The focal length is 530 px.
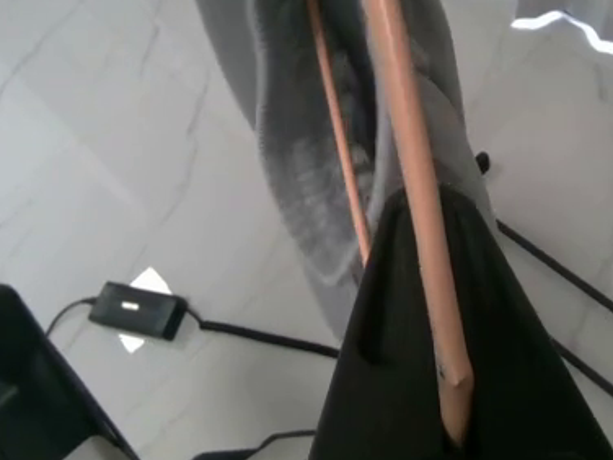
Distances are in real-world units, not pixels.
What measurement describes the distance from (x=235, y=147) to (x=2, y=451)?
1108 millimetres

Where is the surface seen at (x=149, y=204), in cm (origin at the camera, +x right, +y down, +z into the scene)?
(-41.2, -6.9, 145.4)

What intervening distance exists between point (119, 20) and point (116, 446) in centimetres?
176.8

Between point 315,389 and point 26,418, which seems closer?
point 26,418

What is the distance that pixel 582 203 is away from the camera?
1.124 metres

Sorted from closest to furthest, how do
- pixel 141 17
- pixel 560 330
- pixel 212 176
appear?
pixel 560 330
pixel 212 176
pixel 141 17

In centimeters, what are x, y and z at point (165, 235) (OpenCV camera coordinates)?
(-35.3, 1.3, 139.0)

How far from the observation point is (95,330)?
4.283ft

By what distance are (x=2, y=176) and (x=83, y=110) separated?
0.298m

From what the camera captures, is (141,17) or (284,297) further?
(141,17)

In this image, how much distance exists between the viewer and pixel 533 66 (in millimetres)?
1345

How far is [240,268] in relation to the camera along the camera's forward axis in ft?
4.243

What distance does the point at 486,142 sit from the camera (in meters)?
1.275

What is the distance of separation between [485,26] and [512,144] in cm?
43.7

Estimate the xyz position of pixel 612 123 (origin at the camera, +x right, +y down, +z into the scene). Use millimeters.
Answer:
(759, -266, 1196)

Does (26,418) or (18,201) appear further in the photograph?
(18,201)

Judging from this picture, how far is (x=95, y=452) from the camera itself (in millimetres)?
438

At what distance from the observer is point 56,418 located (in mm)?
469

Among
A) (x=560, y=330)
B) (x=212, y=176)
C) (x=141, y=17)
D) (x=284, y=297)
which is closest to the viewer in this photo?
(x=560, y=330)

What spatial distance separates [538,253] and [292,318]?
568 mm

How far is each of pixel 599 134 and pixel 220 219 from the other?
0.975m

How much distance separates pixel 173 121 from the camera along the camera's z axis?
1.588 m

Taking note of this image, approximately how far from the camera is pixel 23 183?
1.591 meters
